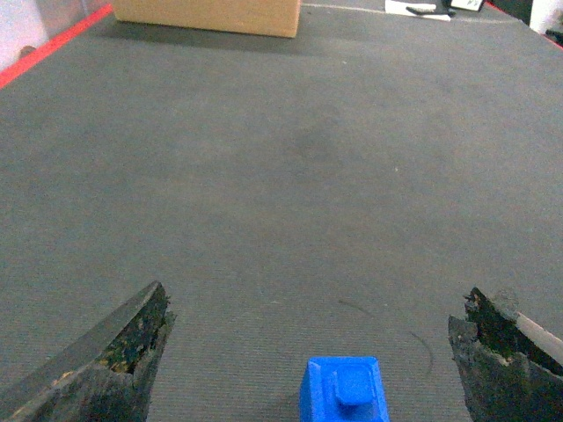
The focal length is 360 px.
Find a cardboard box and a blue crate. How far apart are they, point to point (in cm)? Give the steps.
Cardboard box: pixel (274, 18), depth ≈ 85.6 cm
Blue crate: pixel (340, 387), depth ≈ 19.9 cm
Difference across the image ≈ 58.8 cm
Depth difference = 85.6 − 19.9 = 65.7 cm
Straight-line distance = √(difference across the image² + depth difference²) = √(58.8² + 65.7²) = 88.2 cm
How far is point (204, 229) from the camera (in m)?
0.395
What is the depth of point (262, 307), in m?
0.329
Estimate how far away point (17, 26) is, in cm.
69.3
